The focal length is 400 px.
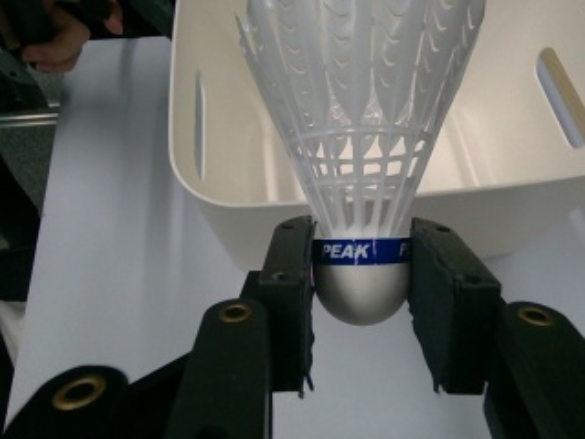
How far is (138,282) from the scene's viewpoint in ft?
1.06

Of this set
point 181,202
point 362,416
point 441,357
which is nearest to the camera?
point 441,357

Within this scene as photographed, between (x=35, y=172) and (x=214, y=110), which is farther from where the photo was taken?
(x=35, y=172)

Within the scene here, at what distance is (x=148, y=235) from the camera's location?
1.113 feet

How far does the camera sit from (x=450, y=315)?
0.235 ft

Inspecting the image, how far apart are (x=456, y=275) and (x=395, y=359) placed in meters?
0.24

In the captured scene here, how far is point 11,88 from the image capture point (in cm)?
23.4

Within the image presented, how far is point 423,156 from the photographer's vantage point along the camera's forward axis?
0.09 metres

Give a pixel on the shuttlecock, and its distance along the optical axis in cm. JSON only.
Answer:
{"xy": [364, 138], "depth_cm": 8.5}

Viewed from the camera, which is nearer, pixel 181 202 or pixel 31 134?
pixel 181 202

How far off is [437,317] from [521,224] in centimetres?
20.2

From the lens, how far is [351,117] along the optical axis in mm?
84

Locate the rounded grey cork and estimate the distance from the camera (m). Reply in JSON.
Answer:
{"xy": [361, 295], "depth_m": 0.092}

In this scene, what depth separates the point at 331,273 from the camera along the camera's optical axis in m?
0.09

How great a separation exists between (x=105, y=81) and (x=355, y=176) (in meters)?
0.40

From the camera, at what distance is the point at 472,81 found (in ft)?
1.17

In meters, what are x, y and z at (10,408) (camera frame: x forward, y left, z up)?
(0.288, 0.196, -0.132)

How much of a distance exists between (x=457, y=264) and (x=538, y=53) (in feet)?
0.96

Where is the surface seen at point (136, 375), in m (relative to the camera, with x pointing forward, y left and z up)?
(0.292, 0.112, -0.113)
